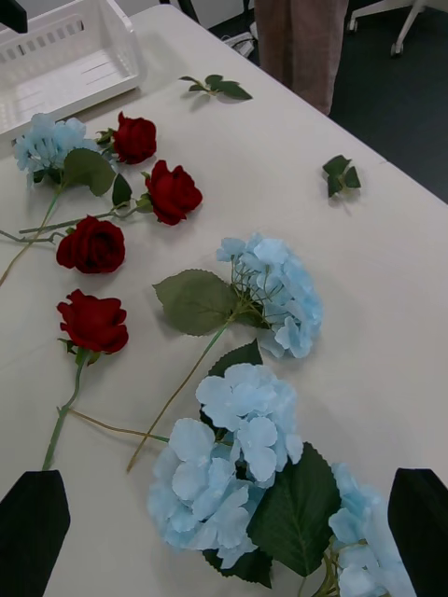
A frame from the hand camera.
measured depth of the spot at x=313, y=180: 56.8 cm
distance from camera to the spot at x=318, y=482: 30.5 cm
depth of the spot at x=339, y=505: 29.8 cm
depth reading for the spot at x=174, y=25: 94.1 cm
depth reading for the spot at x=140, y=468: 39.6 cm
